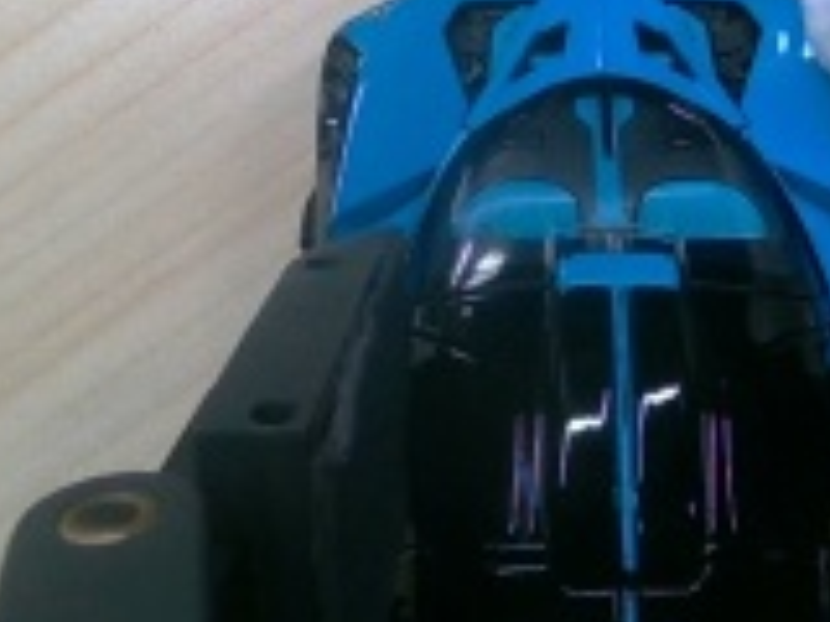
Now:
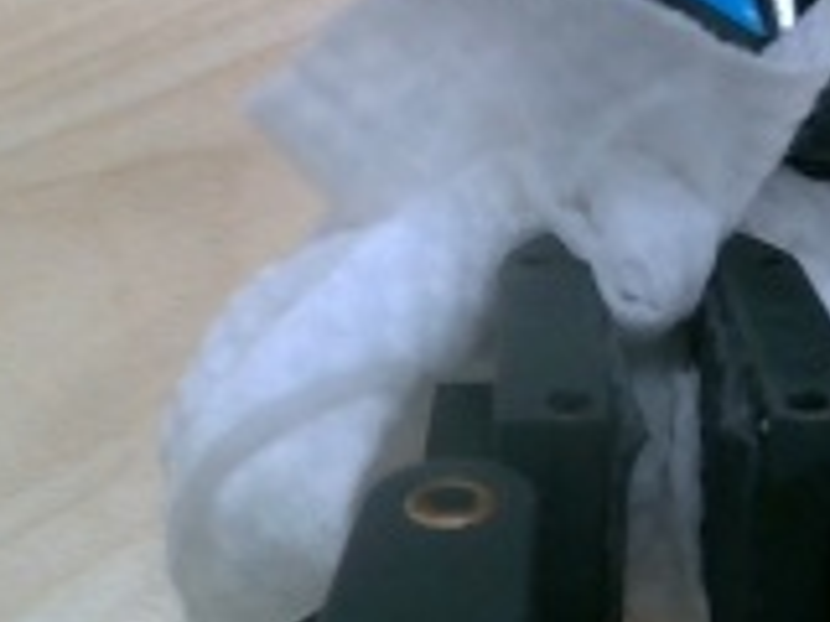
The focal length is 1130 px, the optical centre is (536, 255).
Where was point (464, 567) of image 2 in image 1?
on the gripper
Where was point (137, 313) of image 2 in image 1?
out of view
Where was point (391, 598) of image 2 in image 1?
on the gripper
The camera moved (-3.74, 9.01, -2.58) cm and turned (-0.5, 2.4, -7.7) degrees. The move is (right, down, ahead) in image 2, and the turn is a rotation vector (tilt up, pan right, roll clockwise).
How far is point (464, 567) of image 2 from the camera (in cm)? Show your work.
Same point in image 1: it moves with the camera, so can't triangulate
Estimated depth ≈ 6.2 cm
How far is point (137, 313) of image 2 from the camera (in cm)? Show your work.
Same point in image 1: out of view, so can't triangulate
Estimated depth ≈ 11.5 cm
